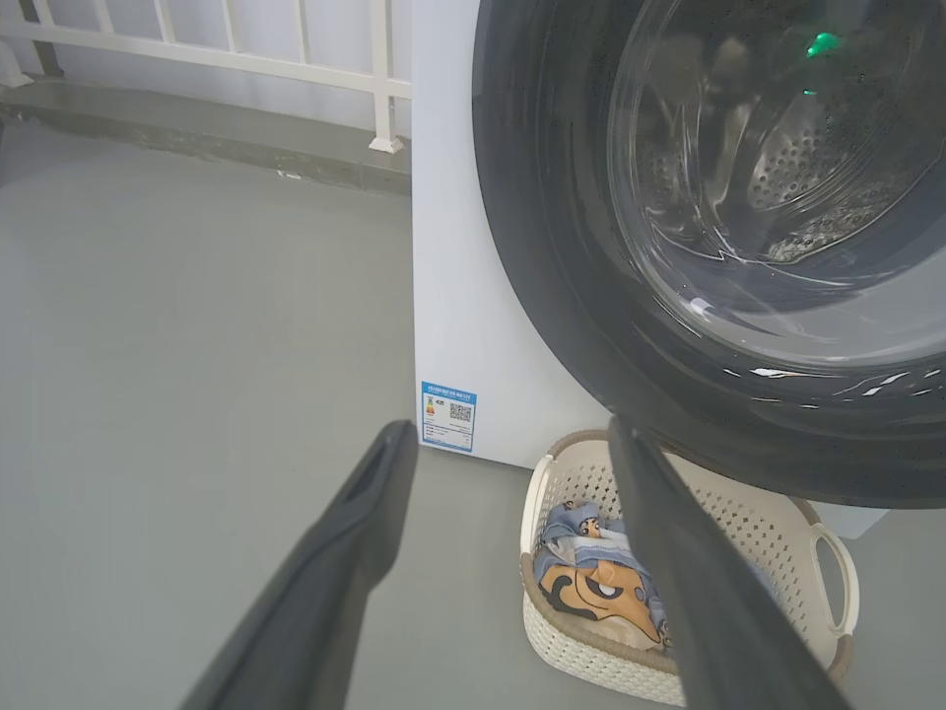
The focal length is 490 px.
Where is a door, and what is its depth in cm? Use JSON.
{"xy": [566, 295], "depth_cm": 42.8}
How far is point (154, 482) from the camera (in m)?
0.566
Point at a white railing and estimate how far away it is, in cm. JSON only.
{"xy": [191, 48], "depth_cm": 116.7}
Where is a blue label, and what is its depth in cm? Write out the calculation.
Position in the image: (447, 416)
Edge pixels: (421, 415), (474, 419)
Apparent span = sqrt((474 - 421)^2 + (419 - 415)^2) = 53 px
Physical span: about 6.5 cm
Depth = focal length * physical span / apparent span = 490 * 6.5 / 53 = 60.1 cm
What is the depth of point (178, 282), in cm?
86.7
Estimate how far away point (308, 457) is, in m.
0.623
